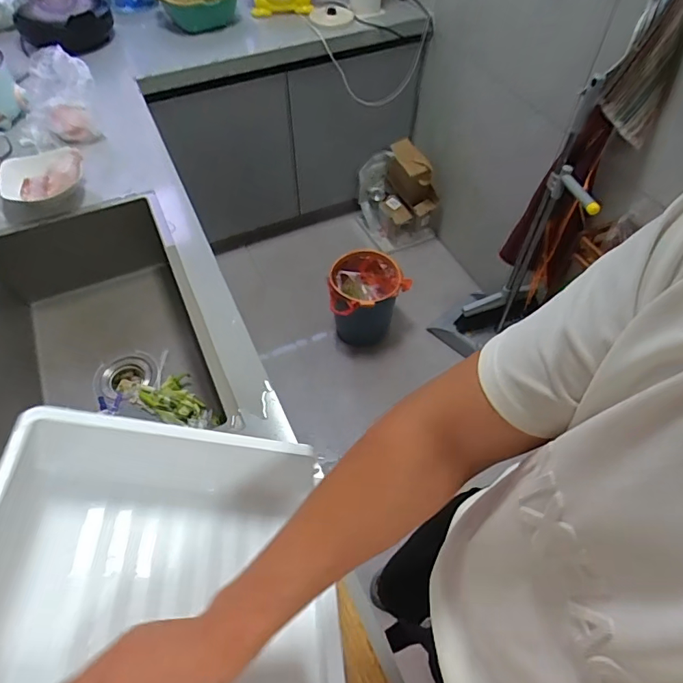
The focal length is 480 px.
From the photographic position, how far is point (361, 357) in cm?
187.3

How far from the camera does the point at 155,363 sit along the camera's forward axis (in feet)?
3.683

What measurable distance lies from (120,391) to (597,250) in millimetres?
1290

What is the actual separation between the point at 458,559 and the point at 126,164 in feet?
4.484

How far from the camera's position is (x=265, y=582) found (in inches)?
15.63

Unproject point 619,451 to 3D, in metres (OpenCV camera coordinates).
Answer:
(0.153, 0.061, 0.266)

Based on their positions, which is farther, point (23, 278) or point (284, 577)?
point (23, 278)

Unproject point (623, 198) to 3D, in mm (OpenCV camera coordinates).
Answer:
(761, -386, 1303)

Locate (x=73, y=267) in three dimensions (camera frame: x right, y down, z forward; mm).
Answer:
(-728, -202, 1314)

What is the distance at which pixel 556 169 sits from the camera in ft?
4.402

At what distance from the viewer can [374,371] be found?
186.9 cm

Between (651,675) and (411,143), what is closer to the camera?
(651,675)

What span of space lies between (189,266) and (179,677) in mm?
726

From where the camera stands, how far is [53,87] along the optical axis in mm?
1276

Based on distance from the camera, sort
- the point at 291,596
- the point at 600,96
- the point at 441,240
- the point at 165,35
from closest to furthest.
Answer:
the point at 291,596 → the point at 600,96 → the point at 165,35 → the point at 441,240

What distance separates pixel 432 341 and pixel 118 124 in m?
1.252

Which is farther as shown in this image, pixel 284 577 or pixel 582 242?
pixel 582 242

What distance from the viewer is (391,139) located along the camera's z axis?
216.8 cm

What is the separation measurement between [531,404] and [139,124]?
141.5 centimetres

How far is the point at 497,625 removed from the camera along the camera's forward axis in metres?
0.386

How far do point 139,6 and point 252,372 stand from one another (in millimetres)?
1705

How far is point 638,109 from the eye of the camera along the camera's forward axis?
1198mm

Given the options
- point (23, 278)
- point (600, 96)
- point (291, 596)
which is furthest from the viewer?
point (23, 278)
